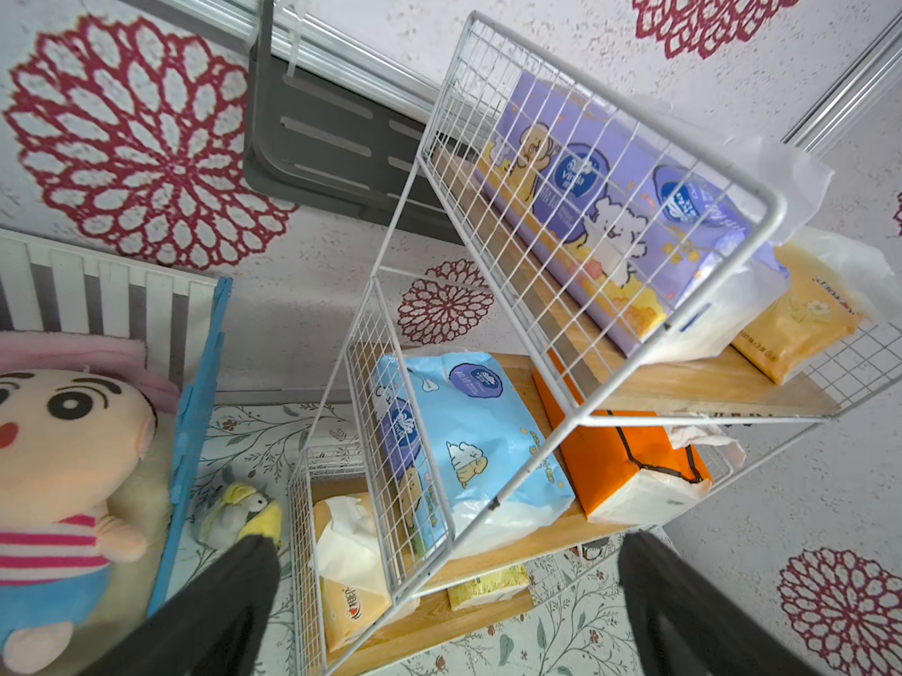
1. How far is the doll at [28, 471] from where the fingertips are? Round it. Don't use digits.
Thirty-one centimetres
